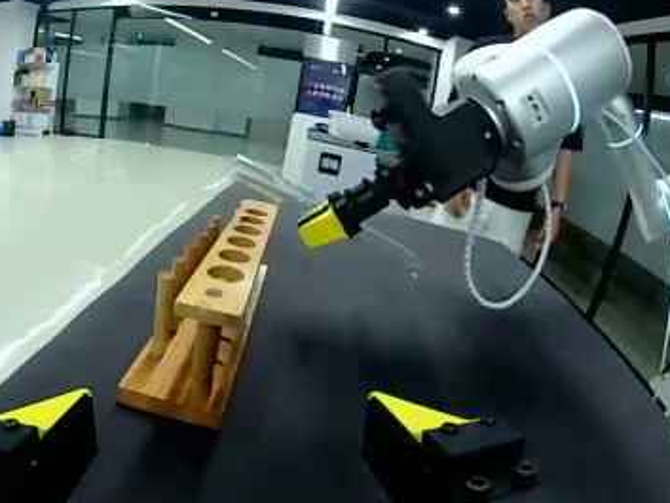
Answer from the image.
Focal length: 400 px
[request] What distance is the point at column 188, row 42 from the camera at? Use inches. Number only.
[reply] 194.4
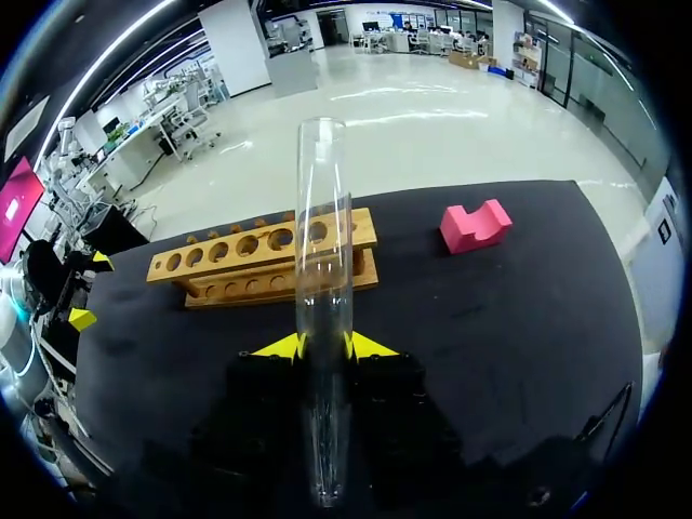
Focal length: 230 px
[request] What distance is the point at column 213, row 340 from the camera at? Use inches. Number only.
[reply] 8.9
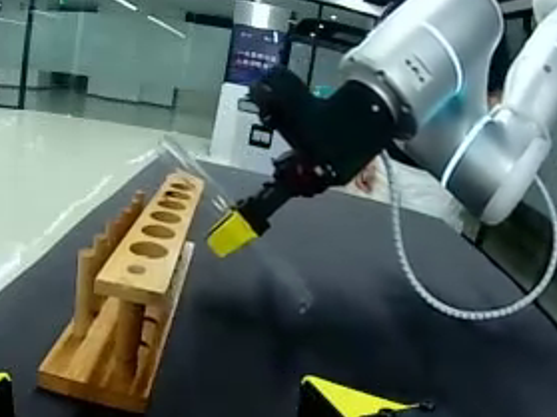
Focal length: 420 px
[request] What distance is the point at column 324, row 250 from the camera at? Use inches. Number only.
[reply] 22.9
